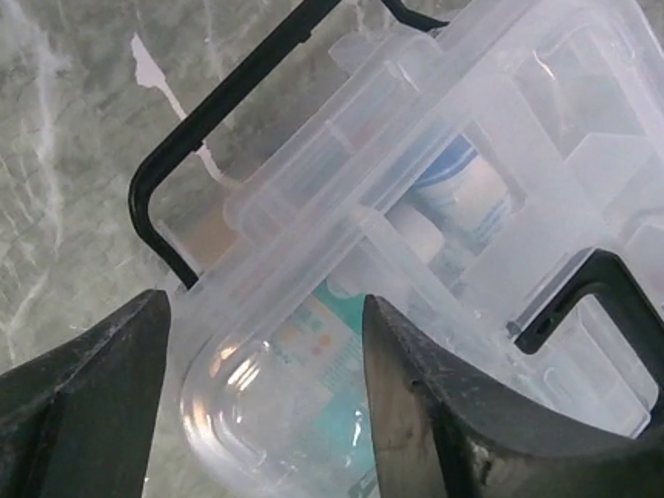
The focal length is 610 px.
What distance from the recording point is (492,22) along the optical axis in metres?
0.16

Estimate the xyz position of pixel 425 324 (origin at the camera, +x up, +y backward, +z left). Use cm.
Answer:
(-2.1, -16.7, -2.5)

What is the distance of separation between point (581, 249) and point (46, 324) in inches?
8.13

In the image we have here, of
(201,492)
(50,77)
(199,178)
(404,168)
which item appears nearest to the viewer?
(404,168)

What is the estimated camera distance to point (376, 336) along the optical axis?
0.13 m

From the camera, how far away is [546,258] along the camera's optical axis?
17.8cm

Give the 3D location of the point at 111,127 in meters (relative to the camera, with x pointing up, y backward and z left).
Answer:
(0.050, -0.239, 0.090)

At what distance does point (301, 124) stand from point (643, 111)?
0.14 meters

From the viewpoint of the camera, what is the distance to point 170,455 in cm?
28.5

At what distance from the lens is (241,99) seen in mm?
258

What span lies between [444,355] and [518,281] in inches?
3.20

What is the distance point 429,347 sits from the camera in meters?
0.11

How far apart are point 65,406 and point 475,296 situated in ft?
0.40

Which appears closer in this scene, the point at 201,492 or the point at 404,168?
the point at 404,168

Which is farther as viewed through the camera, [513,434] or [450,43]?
[450,43]

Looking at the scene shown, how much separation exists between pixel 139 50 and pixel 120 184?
0.181 feet

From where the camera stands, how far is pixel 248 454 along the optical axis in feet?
0.50

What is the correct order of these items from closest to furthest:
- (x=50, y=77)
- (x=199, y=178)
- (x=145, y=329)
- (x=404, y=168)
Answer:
(x=145, y=329)
(x=404, y=168)
(x=50, y=77)
(x=199, y=178)

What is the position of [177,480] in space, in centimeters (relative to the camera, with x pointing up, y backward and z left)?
(-11.2, -29.0, 7.5)

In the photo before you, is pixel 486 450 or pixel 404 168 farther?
pixel 404 168

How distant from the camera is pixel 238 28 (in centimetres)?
25.0

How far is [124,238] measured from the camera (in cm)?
25.2

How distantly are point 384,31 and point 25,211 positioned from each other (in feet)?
0.58
